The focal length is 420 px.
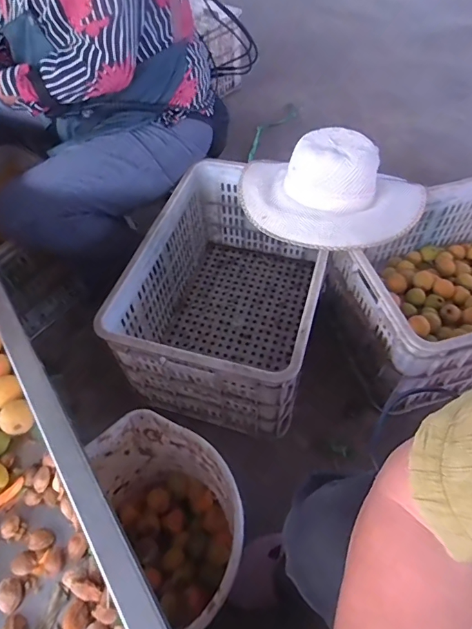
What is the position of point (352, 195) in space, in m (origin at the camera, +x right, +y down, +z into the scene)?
(0.229, -0.236, 0.820)

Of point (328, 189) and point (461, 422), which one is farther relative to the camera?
point (328, 189)

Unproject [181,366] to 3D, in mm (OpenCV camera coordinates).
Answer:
(-98, 91, 739)

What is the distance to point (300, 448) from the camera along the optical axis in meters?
0.878

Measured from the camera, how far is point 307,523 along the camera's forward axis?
34.8 cm

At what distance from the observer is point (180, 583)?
2.190ft

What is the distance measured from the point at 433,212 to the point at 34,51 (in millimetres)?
898

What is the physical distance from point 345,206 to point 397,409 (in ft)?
1.425

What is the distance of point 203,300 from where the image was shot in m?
1.082

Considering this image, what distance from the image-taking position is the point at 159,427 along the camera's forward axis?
2.107 feet

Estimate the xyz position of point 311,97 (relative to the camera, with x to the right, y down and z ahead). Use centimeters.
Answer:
(29.9, -86.8, 164.2)

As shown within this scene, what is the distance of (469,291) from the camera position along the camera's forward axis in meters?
0.929

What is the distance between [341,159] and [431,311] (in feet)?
1.176

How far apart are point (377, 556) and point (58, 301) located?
3.232ft

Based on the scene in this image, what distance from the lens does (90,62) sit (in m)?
0.691

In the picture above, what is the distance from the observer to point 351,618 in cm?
25.7

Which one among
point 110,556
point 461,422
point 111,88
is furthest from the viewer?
point 111,88

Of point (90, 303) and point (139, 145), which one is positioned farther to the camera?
point (90, 303)

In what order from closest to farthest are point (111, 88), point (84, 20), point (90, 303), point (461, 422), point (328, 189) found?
point (461, 422) → point (84, 20) → point (111, 88) → point (328, 189) → point (90, 303)

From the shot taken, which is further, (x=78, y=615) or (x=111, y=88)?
(x=111, y=88)

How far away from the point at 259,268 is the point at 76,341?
1.694 feet

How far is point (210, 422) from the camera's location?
0.894m

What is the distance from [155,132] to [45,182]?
25.7 centimetres
